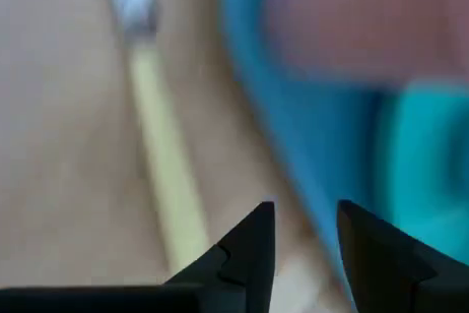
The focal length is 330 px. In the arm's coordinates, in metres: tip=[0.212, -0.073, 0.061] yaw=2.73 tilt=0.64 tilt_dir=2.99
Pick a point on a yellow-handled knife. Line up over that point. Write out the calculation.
Yellow-handled knife: pixel (163, 160)
Going straight down, the gripper lands at: (208, 169)
Gap right in the image ≈ -0.022 m
Gap up in the image ≈ 0.007 m
Image right, in the arm's axes = (cos(yaw), sin(yaw)) = (cos(2.73), sin(2.73)) = (-0.916, 0.400)
Image up, in the arm's axes = (-sin(yaw), cos(yaw)) = (-0.400, -0.916)
Move = gap right · image right + gap up · image up = -0.022 · (-0.916, 0.400) + 0.007 · (-0.400, -0.916) = (0.017, -0.015) m
New position = tip + move = (0.212, -0.073) + (0.017, -0.015) = (0.229, -0.088) m
Length of the move = √(0.017² + (-0.015)²) = 0.023 m
Lined up already (within 0.02 m)? 0.023 ≥ 0.02, so no
